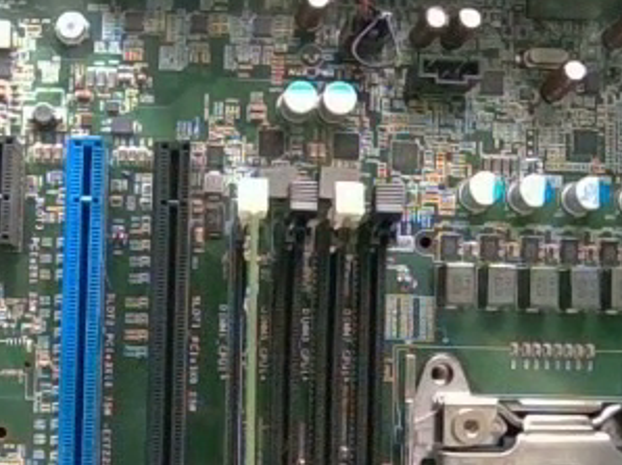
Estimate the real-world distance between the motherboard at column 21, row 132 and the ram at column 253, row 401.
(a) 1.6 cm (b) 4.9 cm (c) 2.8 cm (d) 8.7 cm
d
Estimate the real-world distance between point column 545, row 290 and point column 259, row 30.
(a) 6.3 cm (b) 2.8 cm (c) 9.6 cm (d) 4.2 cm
c
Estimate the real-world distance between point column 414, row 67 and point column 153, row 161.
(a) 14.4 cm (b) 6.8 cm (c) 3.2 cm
b
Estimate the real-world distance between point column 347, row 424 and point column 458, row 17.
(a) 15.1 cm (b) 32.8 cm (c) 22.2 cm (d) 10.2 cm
d
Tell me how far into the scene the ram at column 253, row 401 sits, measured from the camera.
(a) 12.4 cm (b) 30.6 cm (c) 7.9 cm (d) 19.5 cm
d
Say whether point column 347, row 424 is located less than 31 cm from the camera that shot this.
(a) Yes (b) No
a
